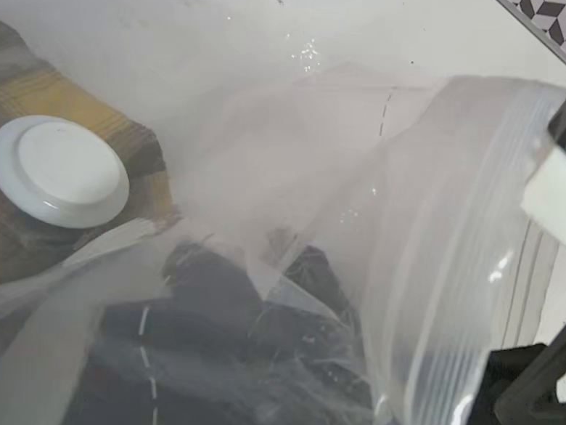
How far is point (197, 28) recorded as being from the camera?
0.421 meters

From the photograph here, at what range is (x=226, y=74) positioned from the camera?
404 millimetres

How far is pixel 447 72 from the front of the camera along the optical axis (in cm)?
45.0

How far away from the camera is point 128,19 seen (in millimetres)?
410

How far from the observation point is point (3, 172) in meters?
0.289

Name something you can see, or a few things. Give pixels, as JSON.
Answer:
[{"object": "vacuum bag", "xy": [457, 219]}]

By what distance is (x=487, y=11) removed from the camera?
0.495 metres

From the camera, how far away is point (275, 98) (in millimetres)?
398
